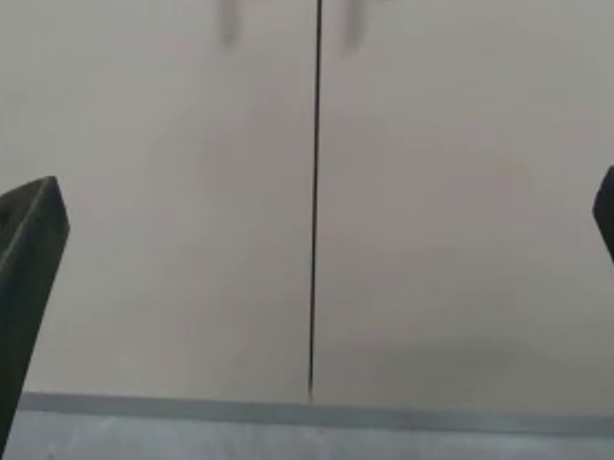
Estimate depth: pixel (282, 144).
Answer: 53 cm.
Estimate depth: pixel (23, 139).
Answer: 53 cm.
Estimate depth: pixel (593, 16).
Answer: 46 cm.
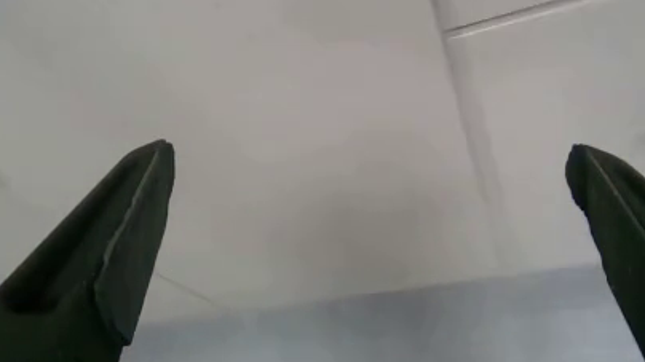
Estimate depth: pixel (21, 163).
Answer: 42 cm.
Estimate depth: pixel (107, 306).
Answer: 9 cm.
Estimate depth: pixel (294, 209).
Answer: 49 cm.
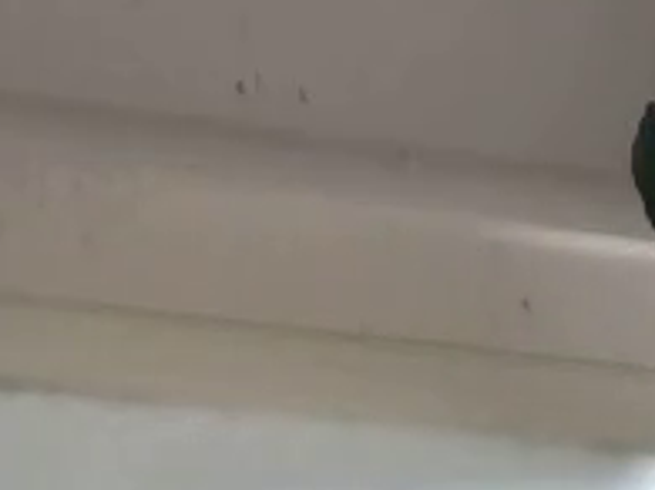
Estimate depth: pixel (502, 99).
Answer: 29 cm.
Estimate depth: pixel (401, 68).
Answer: 28 cm.
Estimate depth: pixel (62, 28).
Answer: 26 cm.
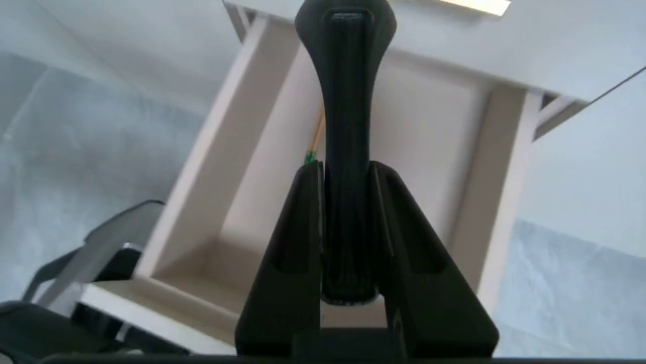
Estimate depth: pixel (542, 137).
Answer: 42 cm.
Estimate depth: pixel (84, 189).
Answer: 94 cm.
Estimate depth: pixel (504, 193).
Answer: 35 cm.
